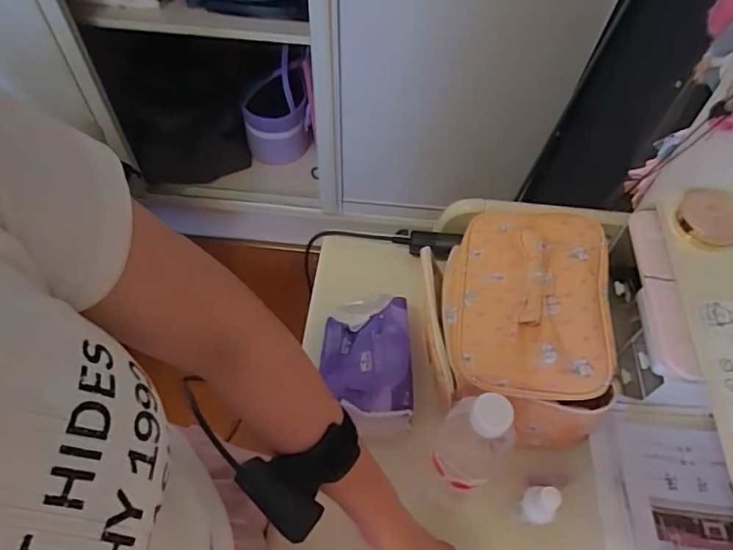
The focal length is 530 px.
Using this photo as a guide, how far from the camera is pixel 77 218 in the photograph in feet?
0.846

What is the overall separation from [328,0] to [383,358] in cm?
110.1

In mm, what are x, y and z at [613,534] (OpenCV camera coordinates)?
(251, 264, 537)

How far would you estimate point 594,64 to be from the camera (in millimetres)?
996

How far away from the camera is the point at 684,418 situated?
59.9 centimetres

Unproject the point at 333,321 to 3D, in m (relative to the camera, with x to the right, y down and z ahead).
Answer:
(-0.044, 0.061, 0.693)

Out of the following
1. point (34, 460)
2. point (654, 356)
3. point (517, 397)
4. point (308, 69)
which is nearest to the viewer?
point (34, 460)

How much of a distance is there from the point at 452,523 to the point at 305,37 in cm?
108.8

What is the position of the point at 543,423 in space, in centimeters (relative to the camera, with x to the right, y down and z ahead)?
(18.8, 15.8, 56.0)

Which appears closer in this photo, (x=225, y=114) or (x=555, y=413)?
(x=555, y=413)

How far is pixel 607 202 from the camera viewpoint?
29.73 inches

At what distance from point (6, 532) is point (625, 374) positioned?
2.107 ft

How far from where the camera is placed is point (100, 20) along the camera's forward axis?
126.7cm

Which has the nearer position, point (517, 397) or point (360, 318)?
point (517, 397)

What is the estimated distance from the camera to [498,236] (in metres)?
0.589

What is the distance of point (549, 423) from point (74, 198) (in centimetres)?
48.9

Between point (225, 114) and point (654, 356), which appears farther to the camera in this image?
point (225, 114)

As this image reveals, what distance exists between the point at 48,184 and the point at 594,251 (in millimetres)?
503

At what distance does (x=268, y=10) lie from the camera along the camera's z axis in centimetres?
123.0

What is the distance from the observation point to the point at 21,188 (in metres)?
0.225

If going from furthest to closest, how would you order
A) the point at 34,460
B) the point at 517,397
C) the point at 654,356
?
the point at 654,356 → the point at 517,397 → the point at 34,460

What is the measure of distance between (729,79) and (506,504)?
48.3 cm

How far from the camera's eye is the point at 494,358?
1.691 ft
